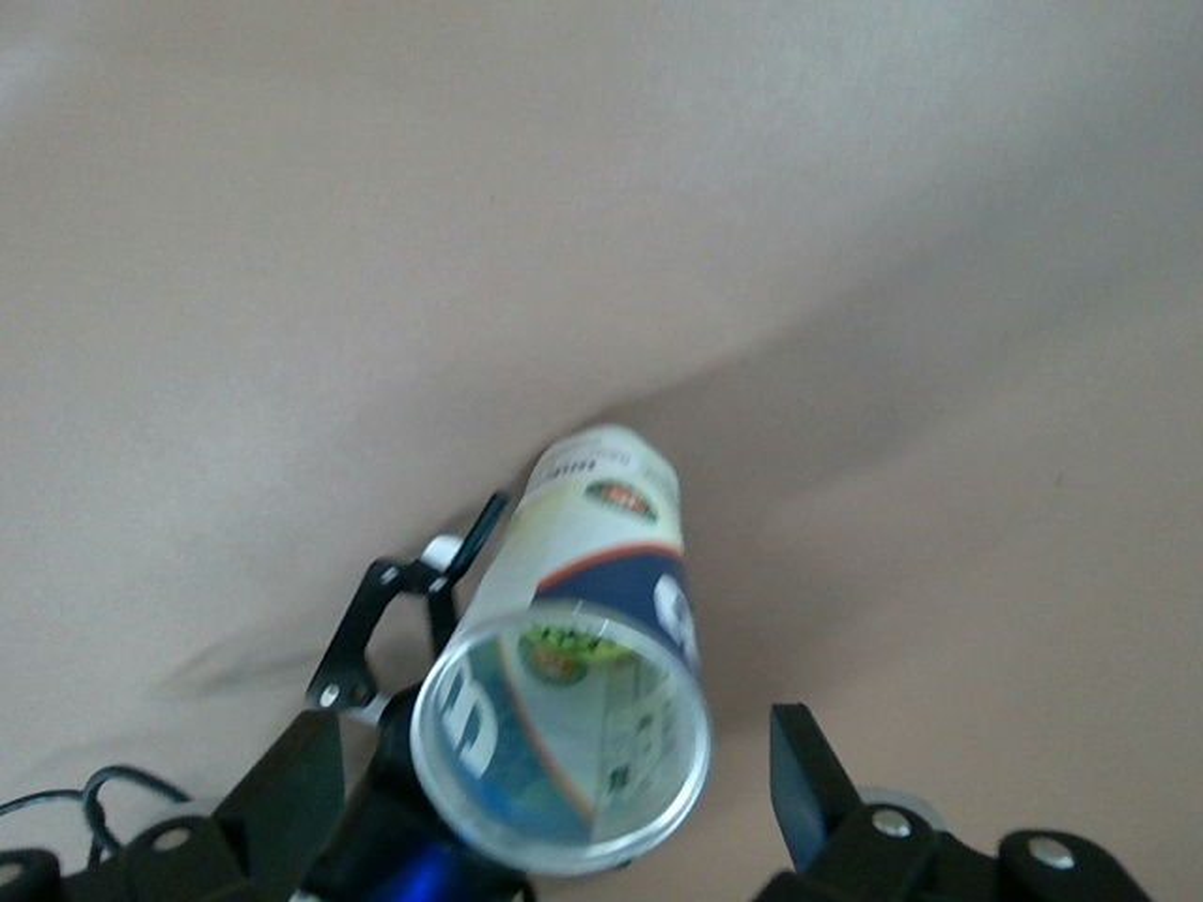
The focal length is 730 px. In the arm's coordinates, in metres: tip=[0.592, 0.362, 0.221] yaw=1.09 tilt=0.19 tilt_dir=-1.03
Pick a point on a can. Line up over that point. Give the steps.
Can: pixel (566, 778)
Going straight down, the gripper lands at: (622, 454)
Error right in the picture ≈ -0.007 m
Error up in the picture ≈ -0.060 m
Picture right, in the arm's axes = (cos(yaw), sin(yaw)) = (cos(1.09), sin(1.09)) = (0.462, 0.887)
Picture up, in the arm's axes = (-sin(yaw), cos(yaw)) = (-0.887, 0.462)
Move = error right × picture right + error up × picture up = -0.007 × (0.462, 0.887) + (-0.060) × (-0.887, 0.462) = (0.050, -0.034) m
Target = tip + move = (0.592, 0.362) + (0.050, -0.034) = (0.642, 0.328) m
Length of the move = √(0.050² + (-0.034)²) = 0.060 m
Lined up already (within 0.02 m)? 0.060 ≥ 0.02, so no
